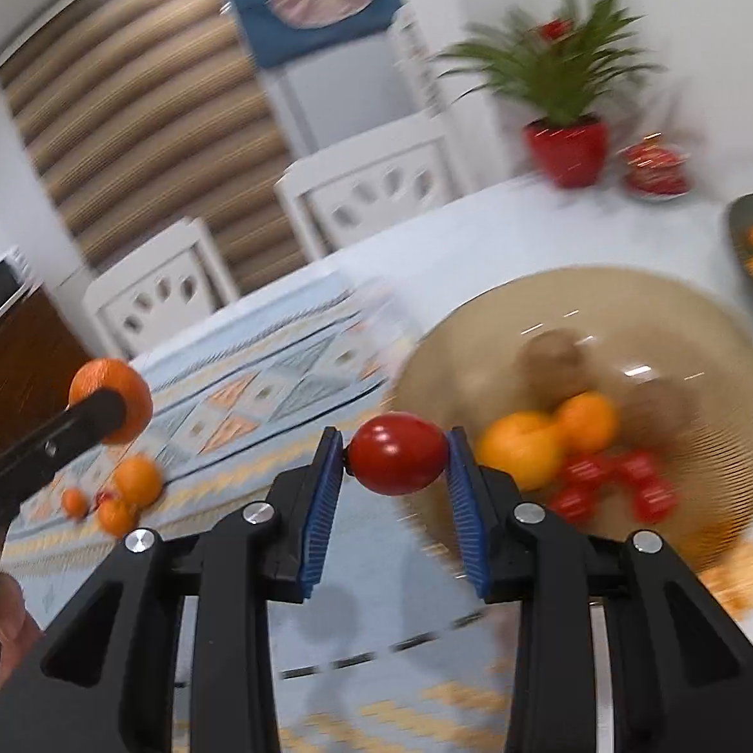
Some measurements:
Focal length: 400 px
> For this image, determine the depth of the striped brown blind.
About 1.389 metres
> What does the red fruit located at (396, 454) measure across?
About 0.027 metres
> Could you tell me how far apart the red fruit located at (396, 454) and the striped brown blind located at (145, 122) really are?
About 2.012 metres
